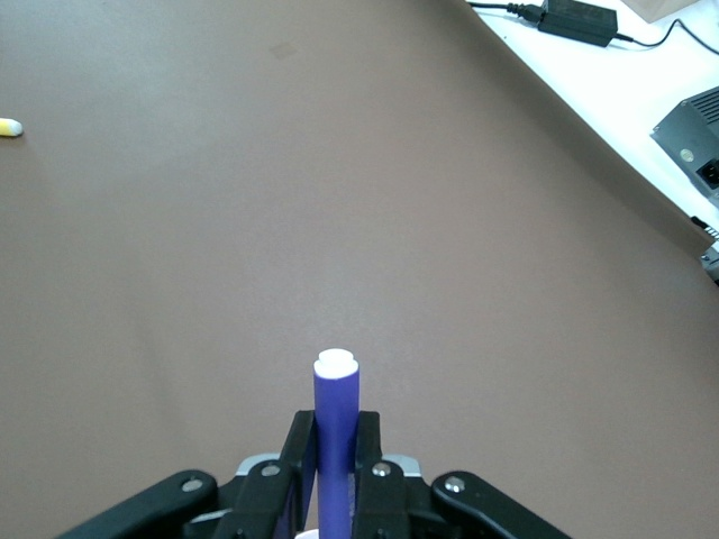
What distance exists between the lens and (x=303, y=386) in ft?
1.212

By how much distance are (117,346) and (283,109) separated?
304 millimetres

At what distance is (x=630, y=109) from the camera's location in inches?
22.76

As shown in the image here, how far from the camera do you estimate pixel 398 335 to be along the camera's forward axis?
39.9cm

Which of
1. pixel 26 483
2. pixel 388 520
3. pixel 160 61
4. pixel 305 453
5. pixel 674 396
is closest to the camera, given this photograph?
pixel 388 520

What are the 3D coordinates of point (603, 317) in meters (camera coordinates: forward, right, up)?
(0.431, 0.240, -0.043)

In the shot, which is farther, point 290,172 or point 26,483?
point 290,172

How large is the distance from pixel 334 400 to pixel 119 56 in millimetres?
534

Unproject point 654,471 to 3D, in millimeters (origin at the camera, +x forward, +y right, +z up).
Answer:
(374, 253, -171)

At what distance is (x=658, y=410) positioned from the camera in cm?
39.7

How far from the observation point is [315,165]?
1.532ft

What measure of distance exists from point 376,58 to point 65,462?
52.7cm

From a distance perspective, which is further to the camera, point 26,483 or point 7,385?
point 7,385

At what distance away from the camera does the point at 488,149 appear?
50.5cm

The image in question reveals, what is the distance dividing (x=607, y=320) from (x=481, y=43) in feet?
1.303

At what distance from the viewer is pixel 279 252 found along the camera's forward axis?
1.377ft

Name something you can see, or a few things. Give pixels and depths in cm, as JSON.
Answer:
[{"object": "purple pen", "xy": [334, 434], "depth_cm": 14.8}]

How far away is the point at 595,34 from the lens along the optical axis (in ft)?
2.009
